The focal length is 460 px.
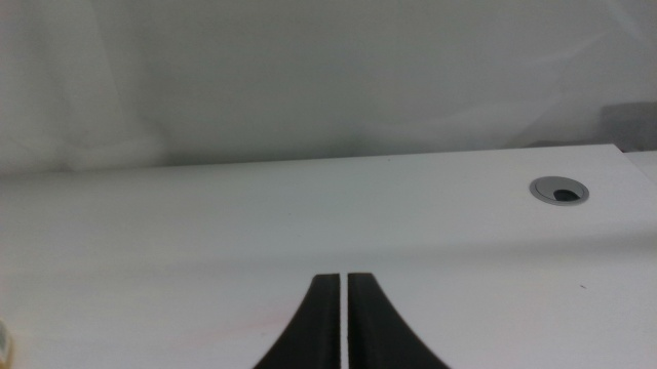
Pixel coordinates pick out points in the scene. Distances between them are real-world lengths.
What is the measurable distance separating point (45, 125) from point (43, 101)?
31 mm

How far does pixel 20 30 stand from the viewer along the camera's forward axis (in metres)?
0.516

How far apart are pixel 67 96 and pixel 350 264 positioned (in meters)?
0.404

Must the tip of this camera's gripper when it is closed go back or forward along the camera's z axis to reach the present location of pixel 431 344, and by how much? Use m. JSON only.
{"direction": "forward", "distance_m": 0.204}

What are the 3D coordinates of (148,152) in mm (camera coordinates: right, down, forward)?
(-224, -45, 600)

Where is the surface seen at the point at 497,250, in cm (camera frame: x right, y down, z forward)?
(15.3, 5.5, 40.5)

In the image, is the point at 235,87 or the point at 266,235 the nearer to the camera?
the point at 266,235

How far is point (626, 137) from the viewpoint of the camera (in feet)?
1.971

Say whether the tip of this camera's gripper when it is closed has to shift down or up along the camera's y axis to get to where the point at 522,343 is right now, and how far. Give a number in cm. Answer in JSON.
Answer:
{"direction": "down", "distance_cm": 7.5}

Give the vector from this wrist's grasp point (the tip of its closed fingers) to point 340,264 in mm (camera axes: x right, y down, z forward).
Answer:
(9, 36, 285)

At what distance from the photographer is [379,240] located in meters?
0.431

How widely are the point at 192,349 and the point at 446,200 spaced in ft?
0.931

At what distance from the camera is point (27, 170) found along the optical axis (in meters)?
0.611

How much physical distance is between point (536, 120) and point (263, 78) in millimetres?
344

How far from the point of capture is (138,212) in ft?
1.664

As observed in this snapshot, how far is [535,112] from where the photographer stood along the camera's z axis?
58.0 centimetres

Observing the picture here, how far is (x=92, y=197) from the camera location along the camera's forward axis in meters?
0.544

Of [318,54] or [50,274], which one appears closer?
[50,274]

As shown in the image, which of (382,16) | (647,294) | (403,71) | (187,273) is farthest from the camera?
(403,71)

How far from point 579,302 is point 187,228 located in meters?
0.356

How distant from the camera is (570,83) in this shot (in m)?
0.562

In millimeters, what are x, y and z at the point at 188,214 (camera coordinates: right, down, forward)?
(-142, 30, 496)

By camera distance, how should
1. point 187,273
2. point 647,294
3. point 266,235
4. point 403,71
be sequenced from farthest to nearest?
point 403,71, point 266,235, point 187,273, point 647,294

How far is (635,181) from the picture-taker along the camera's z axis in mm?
487

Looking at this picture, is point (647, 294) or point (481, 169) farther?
point (481, 169)

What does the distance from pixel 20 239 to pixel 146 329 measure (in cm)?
22.1

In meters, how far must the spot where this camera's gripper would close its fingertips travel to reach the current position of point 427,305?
0.254
